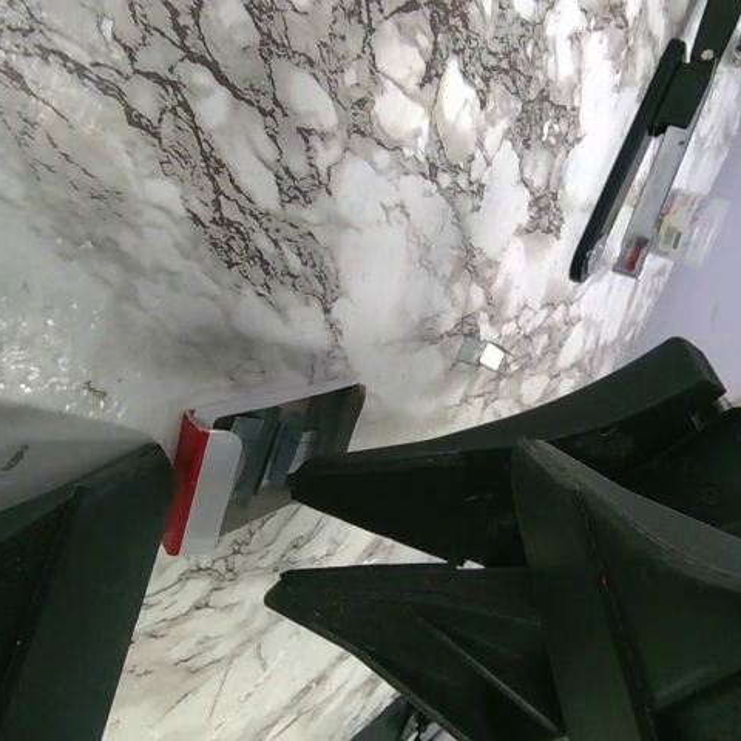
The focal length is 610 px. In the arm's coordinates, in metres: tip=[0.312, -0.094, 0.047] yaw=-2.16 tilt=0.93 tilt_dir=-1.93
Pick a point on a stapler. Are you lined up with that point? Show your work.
Stapler: at (678, 96)
Where the gripper would land, going straight down: (240, 397)
Gap right in the picture ≈ 0.348 m
Gap up in the picture ≈ 0.008 m
Picture right, in the arm's axes = (cos(yaw), sin(yaw)) = (cos(-2.16), sin(-2.16)) = (-0.556, -0.831)
Picture up, in the arm's axes = (-sin(yaw), cos(yaw)) = (0.831, -0.556)
Move = gap right × picture right + gap up × picture up = 0.348 × (-0.556, -0.831) + 0.008 × (0.831, -0.556) = (-0.187, -0.294) m
Goal = tip + move = (0.312, -0.094) + (-0.187, -0.294) = (0.125, -0.388) m
Length of the move = √((-0.187)² + (-0.294)²) = 0.348 m
Lined up (within 0.02 m)? 0.348 ≥ 0.02, so no
